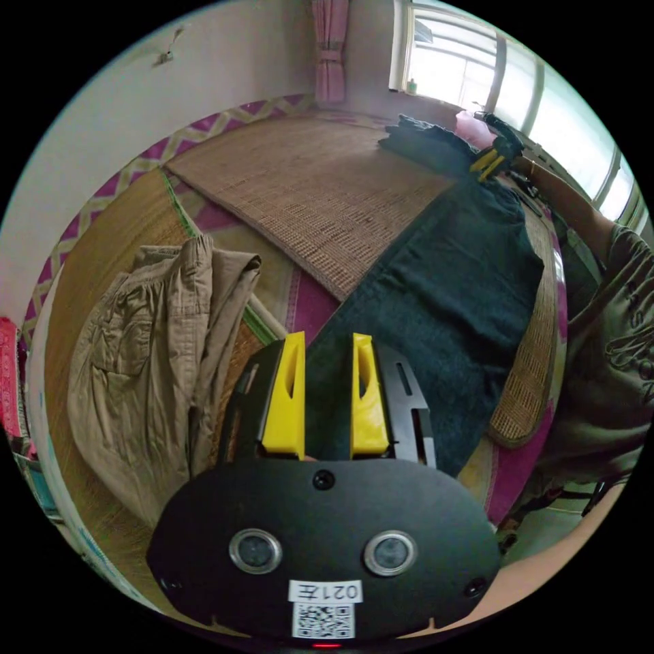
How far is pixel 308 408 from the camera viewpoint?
209 mm

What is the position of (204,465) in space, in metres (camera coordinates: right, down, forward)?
(-0.150, 0.156, 0.171)

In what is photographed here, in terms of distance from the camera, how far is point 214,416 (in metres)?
0.194

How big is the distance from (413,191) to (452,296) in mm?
333

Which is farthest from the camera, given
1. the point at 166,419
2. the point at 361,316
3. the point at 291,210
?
the point at 291,210

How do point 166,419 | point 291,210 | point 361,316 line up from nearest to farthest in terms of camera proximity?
1. point 166,419
2. point 361,316
3. point 291,210

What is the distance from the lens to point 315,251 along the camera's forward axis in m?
0.302

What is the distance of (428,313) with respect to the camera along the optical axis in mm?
260

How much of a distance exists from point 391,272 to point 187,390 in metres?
0.314

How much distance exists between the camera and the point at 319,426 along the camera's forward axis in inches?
7.94

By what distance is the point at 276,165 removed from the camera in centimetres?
45.4

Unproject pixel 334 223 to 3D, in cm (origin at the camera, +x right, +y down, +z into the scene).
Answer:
(0.7, -20.9, 33.2)

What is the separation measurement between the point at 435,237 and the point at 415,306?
176 mm

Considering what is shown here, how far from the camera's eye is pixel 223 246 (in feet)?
1.060

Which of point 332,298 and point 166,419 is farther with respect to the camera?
point 332,298

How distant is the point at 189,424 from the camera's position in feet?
0.577

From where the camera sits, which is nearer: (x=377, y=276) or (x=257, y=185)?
(x=377, y=276)

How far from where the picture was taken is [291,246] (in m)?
0.306

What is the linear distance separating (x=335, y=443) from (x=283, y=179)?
0.583 metres

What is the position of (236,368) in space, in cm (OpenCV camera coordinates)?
(-11.4, 4.1, 22.0)

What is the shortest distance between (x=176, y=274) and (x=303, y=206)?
278mm

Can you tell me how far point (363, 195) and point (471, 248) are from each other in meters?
0.263

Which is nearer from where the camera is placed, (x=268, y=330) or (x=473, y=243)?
(x=268, y=330)
